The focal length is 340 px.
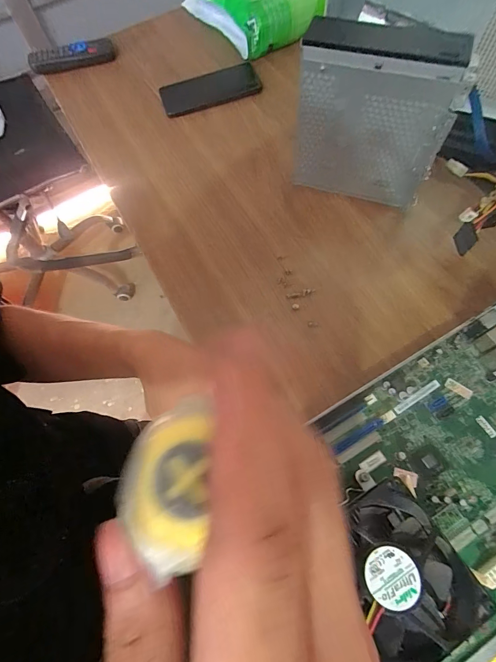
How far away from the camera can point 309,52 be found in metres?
0.319

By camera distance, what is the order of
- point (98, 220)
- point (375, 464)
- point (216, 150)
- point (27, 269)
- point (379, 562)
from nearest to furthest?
point (379, 562)
point (375, 464)
point (216, 150)
point (27, 269)
point (98, 220)

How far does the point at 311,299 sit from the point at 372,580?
0.863 ft

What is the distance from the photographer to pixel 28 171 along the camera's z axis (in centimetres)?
79.5

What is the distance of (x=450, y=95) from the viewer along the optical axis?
31.5cm

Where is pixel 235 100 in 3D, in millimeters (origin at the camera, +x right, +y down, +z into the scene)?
(-19, -372, 544)

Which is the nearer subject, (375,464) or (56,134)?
(375,464)

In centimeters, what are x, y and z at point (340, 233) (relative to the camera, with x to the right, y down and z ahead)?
(11.8, -12.4, 42.7)

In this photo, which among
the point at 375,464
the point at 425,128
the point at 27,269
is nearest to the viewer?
the point at 375,464

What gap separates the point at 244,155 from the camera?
475 millimetres

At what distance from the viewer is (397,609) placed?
0.692 ft

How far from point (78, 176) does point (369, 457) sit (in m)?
0.892

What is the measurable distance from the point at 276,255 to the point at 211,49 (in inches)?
19.06

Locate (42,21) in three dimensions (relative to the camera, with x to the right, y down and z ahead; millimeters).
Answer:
(-555, -837, 912)

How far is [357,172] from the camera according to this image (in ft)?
1.356

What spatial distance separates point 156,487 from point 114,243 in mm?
1412

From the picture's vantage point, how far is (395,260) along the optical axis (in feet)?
1.353

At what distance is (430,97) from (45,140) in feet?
2.911

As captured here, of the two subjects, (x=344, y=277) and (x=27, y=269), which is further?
(x=27, y=269)

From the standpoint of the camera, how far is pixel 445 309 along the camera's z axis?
380mm

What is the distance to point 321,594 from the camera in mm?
73

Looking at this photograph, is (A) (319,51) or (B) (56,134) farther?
(B) (56,134)

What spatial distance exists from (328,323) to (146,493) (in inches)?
12.87
